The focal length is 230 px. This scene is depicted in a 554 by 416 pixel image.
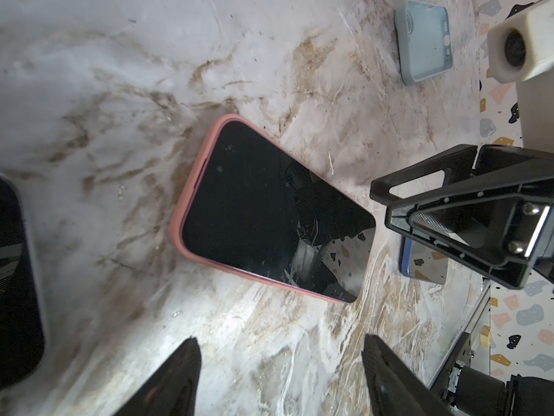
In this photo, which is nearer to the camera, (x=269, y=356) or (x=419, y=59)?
(x=269, y=356)

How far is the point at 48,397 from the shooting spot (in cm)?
9.0

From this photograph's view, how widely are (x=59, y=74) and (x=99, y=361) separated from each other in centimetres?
11.0

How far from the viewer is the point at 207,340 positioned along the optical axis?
0.128 meters

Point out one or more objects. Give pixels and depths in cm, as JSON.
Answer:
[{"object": "pink phone case", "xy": [177, 219], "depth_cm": 11.1}]

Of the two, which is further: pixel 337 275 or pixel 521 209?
pixel 337 275

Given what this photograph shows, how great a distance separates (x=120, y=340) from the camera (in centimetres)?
10.5

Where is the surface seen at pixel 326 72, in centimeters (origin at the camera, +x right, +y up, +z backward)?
(3.9, 9.9, -18.7)

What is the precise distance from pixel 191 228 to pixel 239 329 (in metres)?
0.068

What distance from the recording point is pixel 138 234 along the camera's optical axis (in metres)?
0.109

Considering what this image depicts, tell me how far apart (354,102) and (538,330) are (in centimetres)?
69.7

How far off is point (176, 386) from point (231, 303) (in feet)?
0.215

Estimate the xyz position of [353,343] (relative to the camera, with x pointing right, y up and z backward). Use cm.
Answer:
(7.2, -11.9, -21.1)

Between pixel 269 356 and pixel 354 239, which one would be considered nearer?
pixel 269 356

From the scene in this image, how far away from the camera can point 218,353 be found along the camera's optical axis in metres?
0.132

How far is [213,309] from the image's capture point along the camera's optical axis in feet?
0.428

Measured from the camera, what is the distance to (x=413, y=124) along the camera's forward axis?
283 mm

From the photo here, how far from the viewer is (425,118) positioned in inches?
11.98
